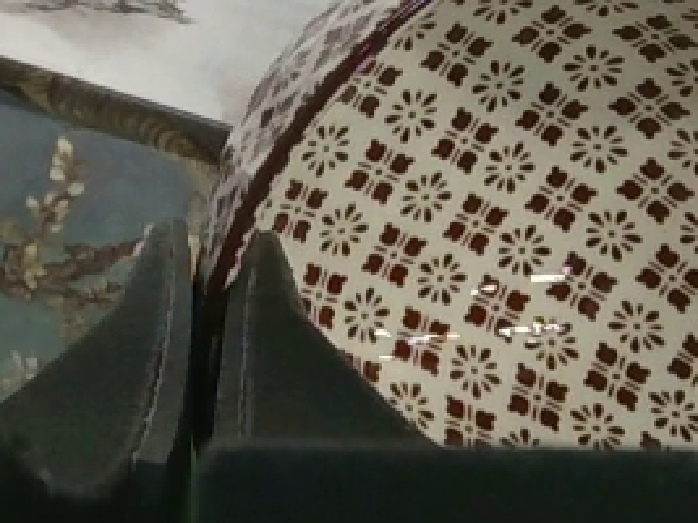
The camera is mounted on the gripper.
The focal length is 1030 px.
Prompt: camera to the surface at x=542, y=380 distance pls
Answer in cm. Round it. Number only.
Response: 20

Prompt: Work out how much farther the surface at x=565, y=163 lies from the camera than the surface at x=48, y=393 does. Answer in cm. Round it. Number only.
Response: 10

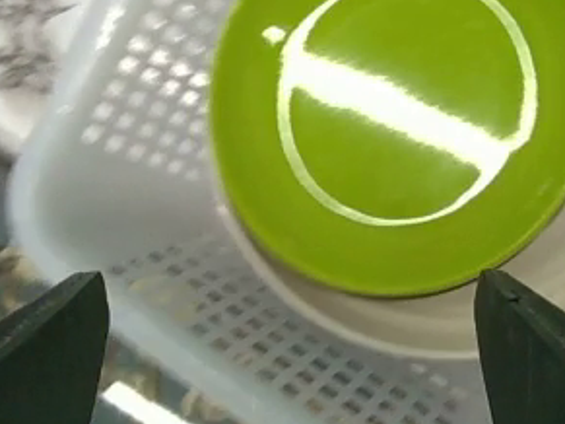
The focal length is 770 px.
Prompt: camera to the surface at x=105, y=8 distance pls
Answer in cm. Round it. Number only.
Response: 30

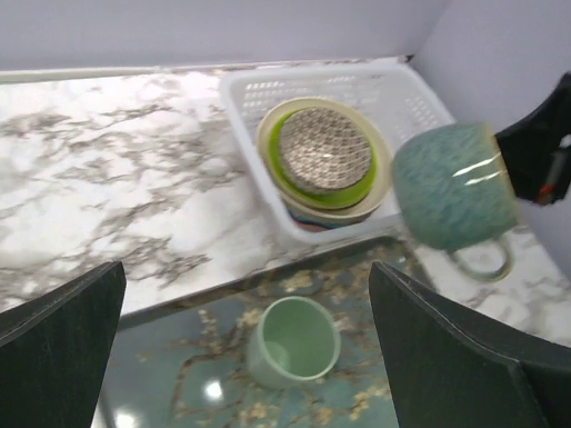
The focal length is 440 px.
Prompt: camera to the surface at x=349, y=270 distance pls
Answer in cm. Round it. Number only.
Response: 59

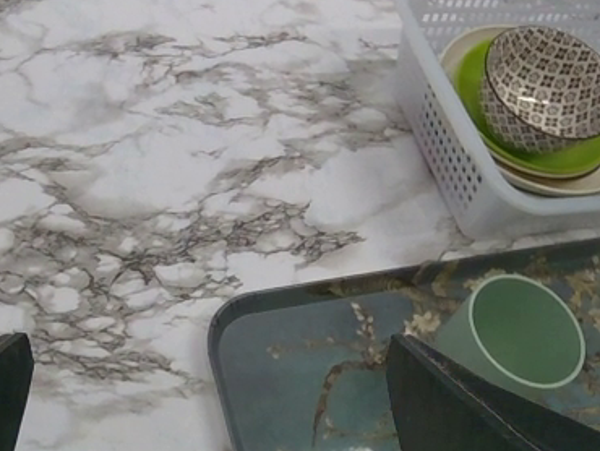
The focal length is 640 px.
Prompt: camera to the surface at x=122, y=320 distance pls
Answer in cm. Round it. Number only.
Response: 46

